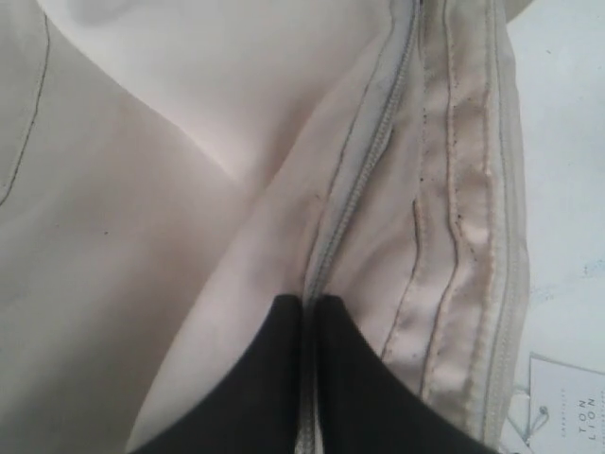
What's the distance to pixel x=366, y=383 from the camera position?
8 centimetres.
Need to know the nearer one: pixel x=238, y=377 or pixel x=52, y=242.
Pixel x=238, y=377.
Looking at this photo, is pixel x=76, y=270 or pixel x=269, y=332 farther from where the picture was taken?
Pixel x=76, y=270.
How far does the camera sit from pixel x=527, y=402?
24 centimetres.
At what distance from the camera does pixel x=26, y=248 appear?
25 centimetres.
Please compute the straight-line distance between pixel x=527, y=402 and pixel x=238, y=377.
21 centimetres.
